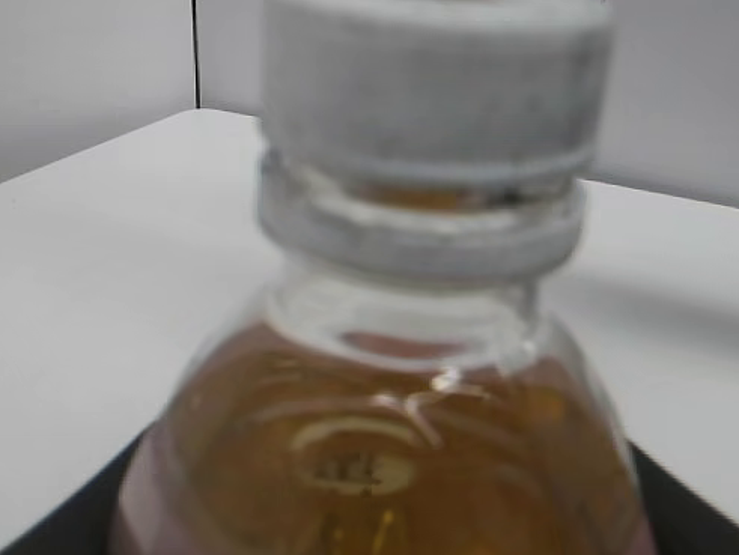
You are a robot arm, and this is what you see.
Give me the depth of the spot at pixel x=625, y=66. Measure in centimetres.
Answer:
~56.1 centimetres
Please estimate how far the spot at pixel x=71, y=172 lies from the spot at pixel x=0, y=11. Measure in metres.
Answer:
~0.125 metres
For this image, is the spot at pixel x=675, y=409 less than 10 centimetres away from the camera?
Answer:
No
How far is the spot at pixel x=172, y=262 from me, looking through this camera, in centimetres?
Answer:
~43.4 centimetres
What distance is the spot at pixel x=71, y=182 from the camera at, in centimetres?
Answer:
~52.9 centimetres
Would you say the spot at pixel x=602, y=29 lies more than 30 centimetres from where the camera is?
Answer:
Yes
